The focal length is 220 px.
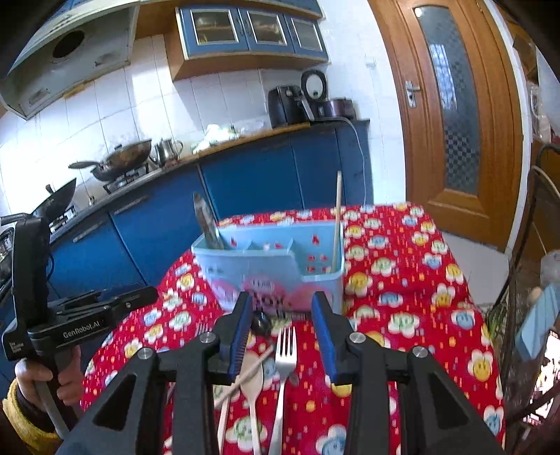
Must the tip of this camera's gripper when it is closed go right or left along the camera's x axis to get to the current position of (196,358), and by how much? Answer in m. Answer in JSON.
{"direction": "left", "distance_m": 0.031}

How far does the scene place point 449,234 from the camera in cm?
117.3

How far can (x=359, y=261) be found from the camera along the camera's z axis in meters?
0.33

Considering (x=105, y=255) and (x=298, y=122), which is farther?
(x=298, y=122)

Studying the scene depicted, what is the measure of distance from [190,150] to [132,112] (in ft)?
1.49

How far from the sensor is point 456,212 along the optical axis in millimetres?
1061

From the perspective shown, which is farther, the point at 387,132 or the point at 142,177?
the point at 387,132

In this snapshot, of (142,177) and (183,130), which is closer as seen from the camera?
(142,177)

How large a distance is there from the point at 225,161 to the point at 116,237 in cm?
51.2

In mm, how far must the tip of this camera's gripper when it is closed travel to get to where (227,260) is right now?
137

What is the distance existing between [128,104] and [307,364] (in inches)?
54.86

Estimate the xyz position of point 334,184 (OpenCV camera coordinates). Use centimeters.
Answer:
(32.5, -36.0, 124.8)

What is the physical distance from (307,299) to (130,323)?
0.33 meters

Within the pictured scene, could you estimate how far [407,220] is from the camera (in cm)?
40.6

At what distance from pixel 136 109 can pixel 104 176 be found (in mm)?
521

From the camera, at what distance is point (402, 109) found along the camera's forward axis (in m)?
1.02

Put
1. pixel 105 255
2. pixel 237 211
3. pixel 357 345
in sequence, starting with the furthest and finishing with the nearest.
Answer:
pixel 237 211 → pixel 105 255 → pixel 357 345

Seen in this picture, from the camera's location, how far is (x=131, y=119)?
0.83 m

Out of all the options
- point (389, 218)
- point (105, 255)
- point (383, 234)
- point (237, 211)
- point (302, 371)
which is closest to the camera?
point (302, 371)

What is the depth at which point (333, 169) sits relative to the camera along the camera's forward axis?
1205mm

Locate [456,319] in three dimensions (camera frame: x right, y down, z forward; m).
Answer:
(0.219, 0.094, 0.188)

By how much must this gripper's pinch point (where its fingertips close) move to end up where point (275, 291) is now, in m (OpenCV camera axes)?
(-0.007, 0.021, 0.123)

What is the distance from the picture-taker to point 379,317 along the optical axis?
0.23 m

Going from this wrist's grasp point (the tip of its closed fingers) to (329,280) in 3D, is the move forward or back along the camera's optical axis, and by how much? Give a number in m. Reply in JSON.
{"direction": "forward", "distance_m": 0.098}

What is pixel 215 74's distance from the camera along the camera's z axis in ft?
3.37

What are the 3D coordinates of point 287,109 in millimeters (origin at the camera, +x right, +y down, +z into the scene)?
(43, -795, 1097)

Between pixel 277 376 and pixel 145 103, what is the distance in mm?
1377
